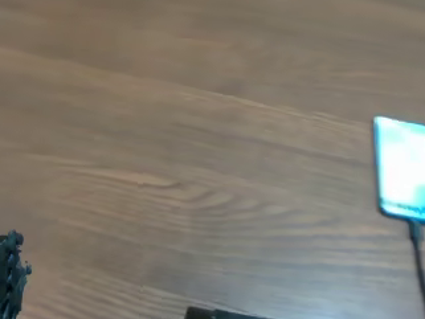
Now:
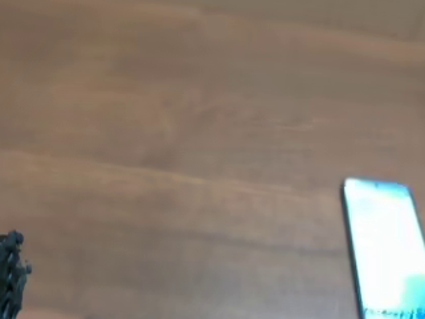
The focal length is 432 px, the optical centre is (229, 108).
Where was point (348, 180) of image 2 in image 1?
[379, 118]
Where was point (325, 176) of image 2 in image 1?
[363, 111]
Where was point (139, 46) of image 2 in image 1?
[214, 5]
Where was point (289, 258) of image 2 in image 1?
[327, 164]
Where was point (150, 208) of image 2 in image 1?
[222, 119]
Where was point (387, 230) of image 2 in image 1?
[409, 153]
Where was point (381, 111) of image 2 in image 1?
[417, 70]
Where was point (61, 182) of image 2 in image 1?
[156, 96]
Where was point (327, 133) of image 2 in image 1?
[367, 81]
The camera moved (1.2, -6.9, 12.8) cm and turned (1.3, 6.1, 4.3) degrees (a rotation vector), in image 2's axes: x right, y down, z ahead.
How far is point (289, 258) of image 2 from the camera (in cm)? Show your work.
Same point in image 1: (327, 164)
Lens distortion: small
Corrected for the turn = (327, 164) rotated by (-1.3, -6.1, -4.3) degrees = (284, 167)
Shift in y = 167 - 258 = -91 px
Pixels from centre = 167 - 108 = 59 px
Depth = (focal length * move down - pixels from centre * move ahead) / shift = (432 * (-6.9) - 59 * 12.8) / (-91) = (-2980.8 - 755.2) / (-91) = -3736 / (-91) = 41.1 cm
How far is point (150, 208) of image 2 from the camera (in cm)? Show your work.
Same point in image 1: (222, 119)
Lens distortion: small
Corrected for the turn = (222, 119) rotated by (-1.3, -6.1, -4.3) degrees = (177, 131)
Shift in y = 131 - 208 = -77 px
Pixels from centre = 131 - 108 = 23 px
Depth = (focal length * move down - pixels from centre * move ahead) / shift = (432 * (-6.9) - 23 * 12.8) / (-77) = (-2980.8 - 294.4) / (-77) = -3275.2 / (-77) = 42.5 cm
